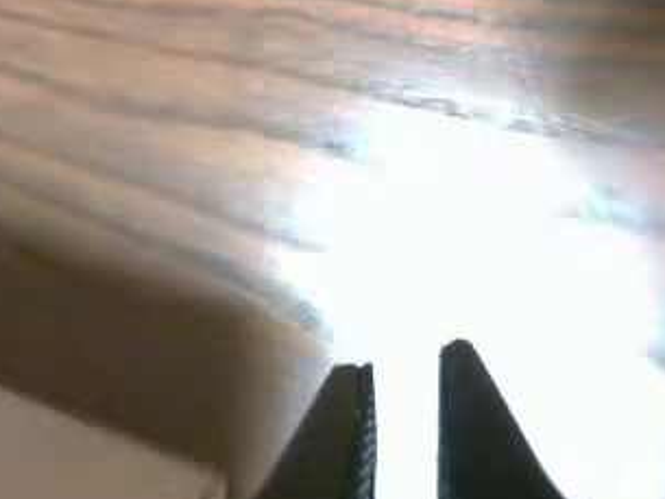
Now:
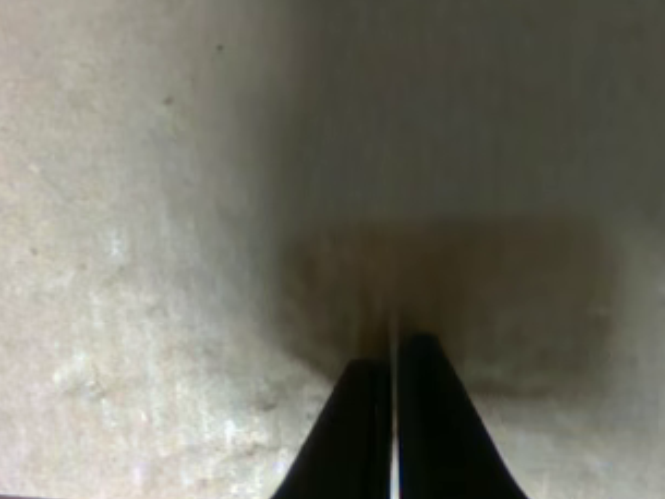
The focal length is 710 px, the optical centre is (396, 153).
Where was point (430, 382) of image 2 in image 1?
on the gripper
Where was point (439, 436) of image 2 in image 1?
on the gripper
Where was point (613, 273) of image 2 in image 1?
out of view
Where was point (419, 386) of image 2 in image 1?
on the gripper
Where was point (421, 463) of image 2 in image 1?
on the gripper
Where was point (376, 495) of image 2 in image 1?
on the gripper
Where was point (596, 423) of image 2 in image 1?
out of view
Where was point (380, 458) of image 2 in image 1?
on the gripper
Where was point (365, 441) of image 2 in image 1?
on the gripper
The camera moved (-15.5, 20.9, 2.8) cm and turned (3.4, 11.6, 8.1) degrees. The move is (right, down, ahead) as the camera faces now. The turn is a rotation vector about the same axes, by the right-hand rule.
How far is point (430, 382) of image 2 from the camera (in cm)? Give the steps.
Same point in image 1: it moves with the camera, so can't triangulate
Depth by eye: about 8.1 cm
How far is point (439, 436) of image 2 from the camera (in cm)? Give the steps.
Same point in image 1: it moves with the camera, so can't triangulate
Depth by eye: about 6.8 cm
